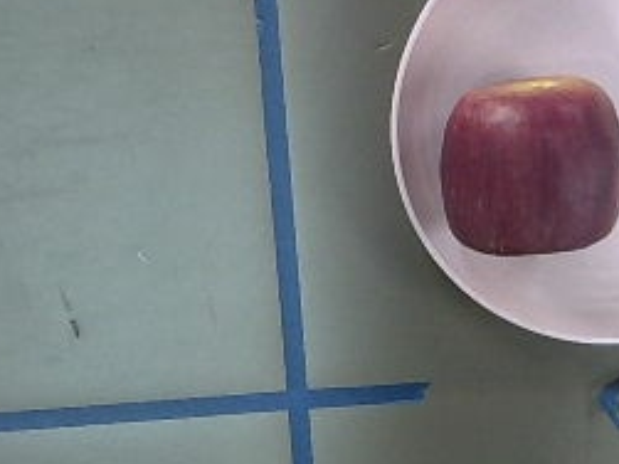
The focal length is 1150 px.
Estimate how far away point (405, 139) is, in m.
0.496
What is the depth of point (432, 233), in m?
0.502
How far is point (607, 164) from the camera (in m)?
0.450
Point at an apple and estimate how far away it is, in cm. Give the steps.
Position in the image: (531, 146)
Edge pixels: (524, 80), (541, 252)
Apparent span = sqrt((541 - 524)**2 + (252 - 80)**2) = 173 px
Actual span ~ 6.8 cm
Distance = focal length * actual span / apparent span = 1150 * 6.8 / 173 = 45.2 cm
